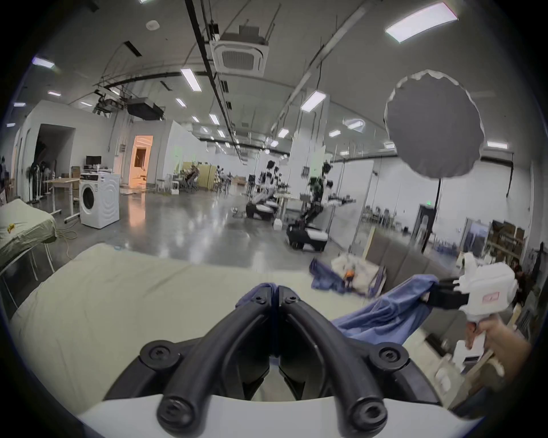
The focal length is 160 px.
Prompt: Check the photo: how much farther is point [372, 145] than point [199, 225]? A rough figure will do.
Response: Roughly 13 feet.

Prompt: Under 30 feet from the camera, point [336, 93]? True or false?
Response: True

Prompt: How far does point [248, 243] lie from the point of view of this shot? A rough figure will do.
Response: Roughly 9 feet from the viewpoint.

